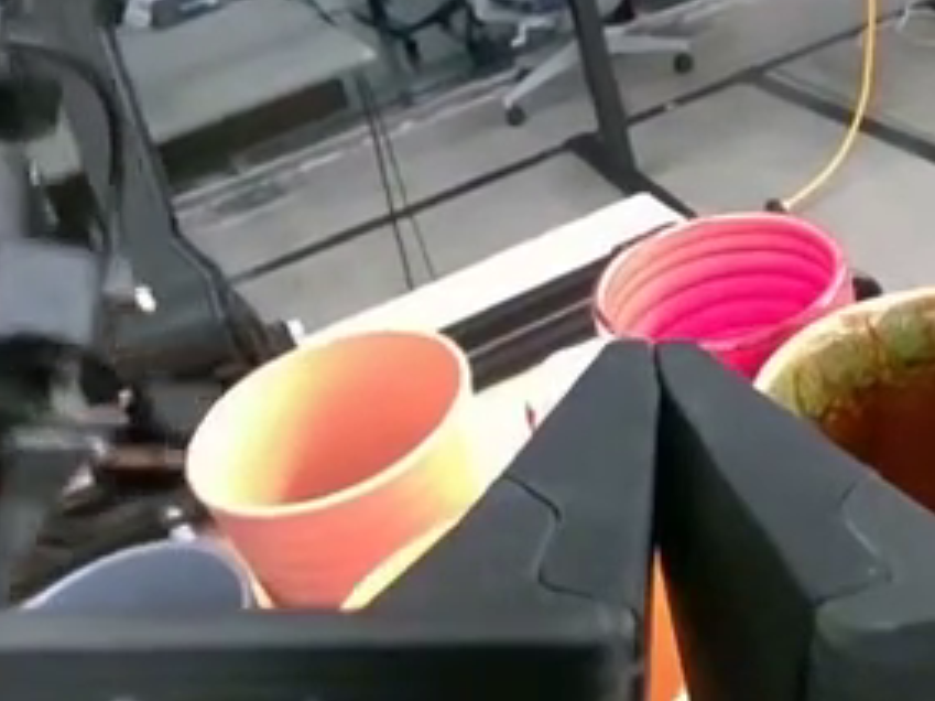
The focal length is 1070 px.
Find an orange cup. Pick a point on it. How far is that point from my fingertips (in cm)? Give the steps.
Where the fingertips would meet: at (662, 382), depth ≈ 10.9 cm
Orange cup: at (322, 451), depth ≈ 35.8 cm
Forward = object depth - fingertip depth = 35.8 - 10.9 = 24.9 cm
Right of the fingertips ≈ -9.0 cm
Down from the fingertips ≈ 6.6 cm
Distance = √(forward² + right² + down²) = √(24.9² + (-9.0)² + 6.6²) = 27.3 cm
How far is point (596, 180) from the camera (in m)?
3.223
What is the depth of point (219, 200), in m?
3.815
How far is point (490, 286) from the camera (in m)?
0.916
